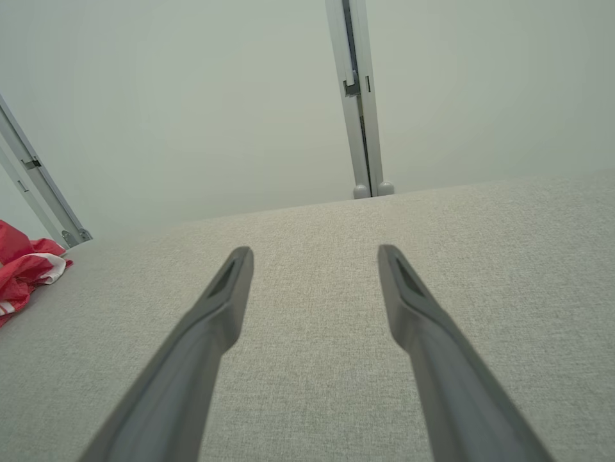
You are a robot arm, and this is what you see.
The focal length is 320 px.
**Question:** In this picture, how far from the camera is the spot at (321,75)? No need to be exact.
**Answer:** 74 centimeters

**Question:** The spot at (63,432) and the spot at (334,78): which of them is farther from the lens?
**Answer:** the spot at (334,78)

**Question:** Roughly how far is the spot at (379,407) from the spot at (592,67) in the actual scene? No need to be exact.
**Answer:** 83 centimeters

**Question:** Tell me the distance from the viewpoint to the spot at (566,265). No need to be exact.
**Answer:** 28 centimeters

